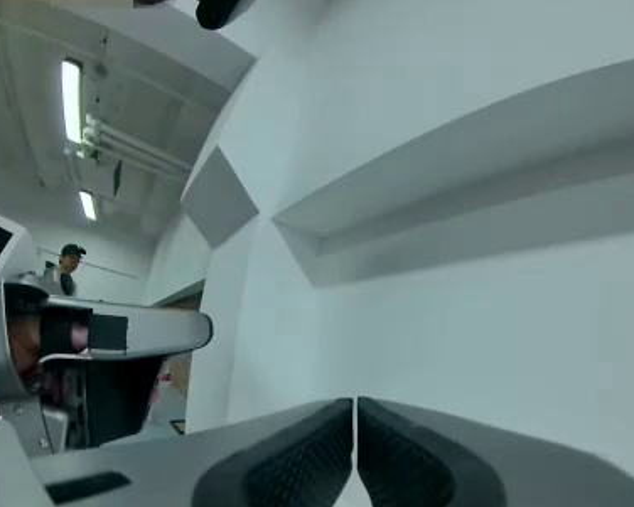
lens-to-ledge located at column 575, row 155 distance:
0.262 metres.
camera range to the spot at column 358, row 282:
0.532 metres.
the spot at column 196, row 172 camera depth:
0.693 metres.
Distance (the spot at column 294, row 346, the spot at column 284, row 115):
0.617 metres.
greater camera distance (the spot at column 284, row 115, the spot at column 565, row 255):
The spot at column 284, row 115.
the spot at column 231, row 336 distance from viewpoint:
0.508 metres.
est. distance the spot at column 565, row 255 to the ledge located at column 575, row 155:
0.166 metres.
